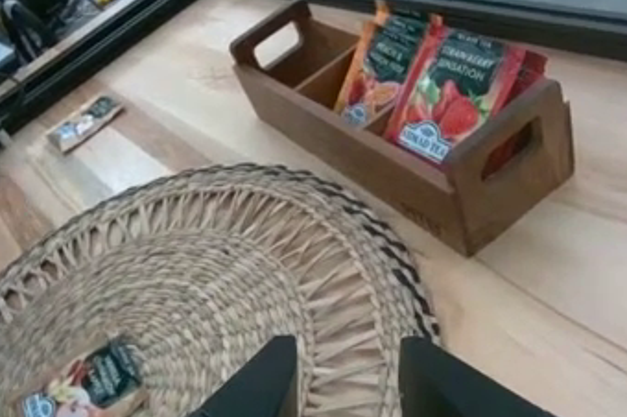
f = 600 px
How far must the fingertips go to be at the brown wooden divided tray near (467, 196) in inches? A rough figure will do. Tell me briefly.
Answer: About 8 inches straight-line.
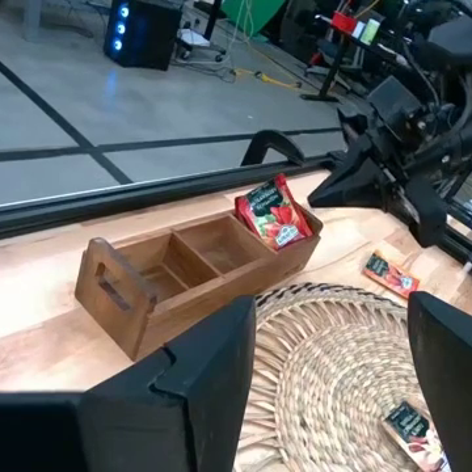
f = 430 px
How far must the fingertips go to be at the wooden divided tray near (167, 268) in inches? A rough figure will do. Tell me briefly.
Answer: About 12 inches straight-line.
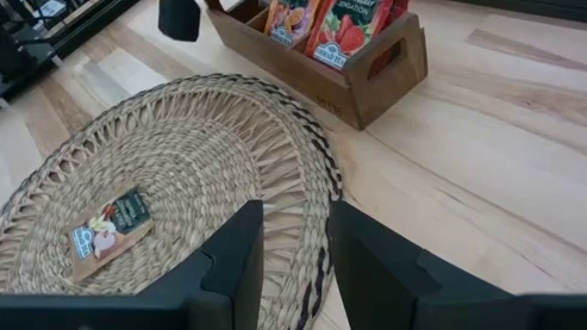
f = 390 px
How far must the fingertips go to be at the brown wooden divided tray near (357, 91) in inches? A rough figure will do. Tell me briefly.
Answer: About 8 inches straight-line.
